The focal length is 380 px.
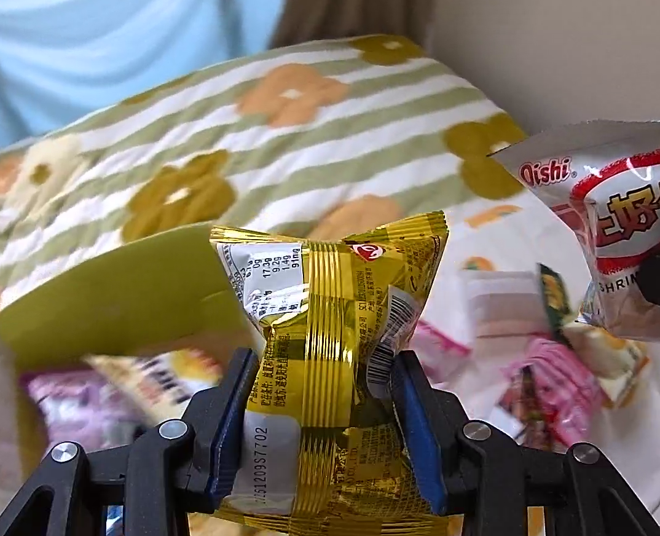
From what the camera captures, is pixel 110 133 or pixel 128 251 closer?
pixel 128 251

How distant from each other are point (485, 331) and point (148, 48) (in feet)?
4.248

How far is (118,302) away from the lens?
12.10 inches

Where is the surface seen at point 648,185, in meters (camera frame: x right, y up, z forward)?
(0.136, 0.035, 0.117)

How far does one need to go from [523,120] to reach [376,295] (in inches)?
44.66

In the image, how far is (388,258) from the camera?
11.2 centimetres

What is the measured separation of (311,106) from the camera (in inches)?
36.96

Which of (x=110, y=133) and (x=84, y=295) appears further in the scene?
(x=110, y=133)

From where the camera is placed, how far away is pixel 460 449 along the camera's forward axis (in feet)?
0.237

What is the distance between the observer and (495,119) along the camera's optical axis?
874 mm

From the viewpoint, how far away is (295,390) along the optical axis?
9.3 centimetres

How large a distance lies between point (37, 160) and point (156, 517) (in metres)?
1.168

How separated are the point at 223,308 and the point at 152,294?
0.069 meters

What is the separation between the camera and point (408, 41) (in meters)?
1.170

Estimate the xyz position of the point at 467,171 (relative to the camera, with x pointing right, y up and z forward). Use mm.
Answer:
(303, 211, 779)

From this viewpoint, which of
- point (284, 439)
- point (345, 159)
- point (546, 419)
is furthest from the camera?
point (345, 159)

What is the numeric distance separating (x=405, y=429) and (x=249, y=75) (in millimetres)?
1131

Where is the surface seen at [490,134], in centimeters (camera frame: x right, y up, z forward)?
(40.0, 33.0, 84.3)

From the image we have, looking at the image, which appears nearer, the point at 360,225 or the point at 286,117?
the point at 360,225

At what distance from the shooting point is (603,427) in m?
0.304

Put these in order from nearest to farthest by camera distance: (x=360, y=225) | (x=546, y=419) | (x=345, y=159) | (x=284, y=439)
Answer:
(x=284, y=439) → (x=546, y=419) → (x=360, y=225) → (x=345, y=159)

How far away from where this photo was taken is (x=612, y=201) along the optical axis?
12.8 cm

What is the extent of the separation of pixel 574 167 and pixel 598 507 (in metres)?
0.144
